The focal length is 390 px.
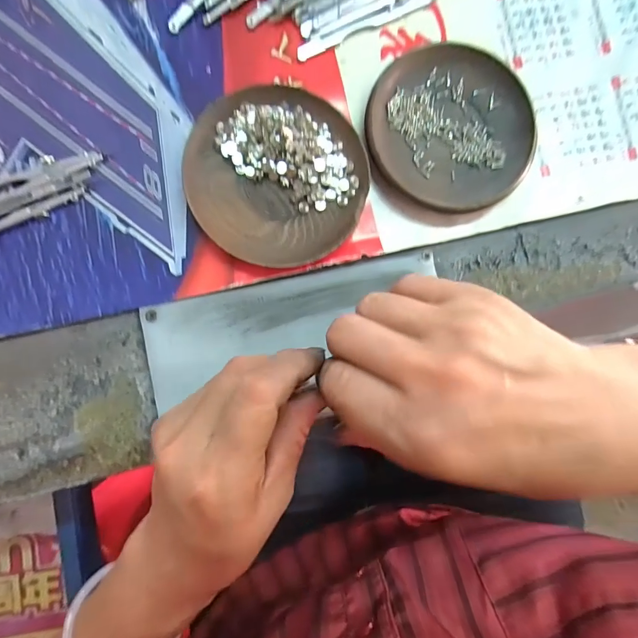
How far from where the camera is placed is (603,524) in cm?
103.4

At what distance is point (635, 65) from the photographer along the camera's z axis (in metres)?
0.292

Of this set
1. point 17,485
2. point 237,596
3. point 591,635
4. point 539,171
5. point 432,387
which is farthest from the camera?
point 237,596

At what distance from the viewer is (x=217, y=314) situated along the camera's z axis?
252mm

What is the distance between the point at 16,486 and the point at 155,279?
0.509 feet

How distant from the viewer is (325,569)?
305mm

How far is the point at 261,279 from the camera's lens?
25.8cm

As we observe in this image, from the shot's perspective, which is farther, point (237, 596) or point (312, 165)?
point (237, 596)

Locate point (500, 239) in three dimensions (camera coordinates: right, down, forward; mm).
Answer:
(130, -57, 279)

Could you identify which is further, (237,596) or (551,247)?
(237,596)

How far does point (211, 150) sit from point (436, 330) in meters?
0.191

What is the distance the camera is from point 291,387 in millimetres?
164

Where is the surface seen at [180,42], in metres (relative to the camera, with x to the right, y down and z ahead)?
(-0.093, -0.186, 0.262)

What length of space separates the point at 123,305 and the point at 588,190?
1.093 ft

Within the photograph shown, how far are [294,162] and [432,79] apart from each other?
11.5cm

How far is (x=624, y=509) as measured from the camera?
1.007 metres

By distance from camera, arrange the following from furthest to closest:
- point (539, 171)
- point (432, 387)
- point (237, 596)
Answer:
point (237, 596), point (539, 171), point (432, 387)

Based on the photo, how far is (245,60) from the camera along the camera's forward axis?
267mm

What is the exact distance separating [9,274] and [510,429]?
11.50 inches

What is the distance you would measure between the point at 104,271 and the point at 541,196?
30.4 centimetres

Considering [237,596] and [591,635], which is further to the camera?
[237,596]

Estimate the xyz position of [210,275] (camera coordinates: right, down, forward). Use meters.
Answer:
(-0.072, -0.029, 0.256)

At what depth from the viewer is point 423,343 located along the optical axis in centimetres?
14.1
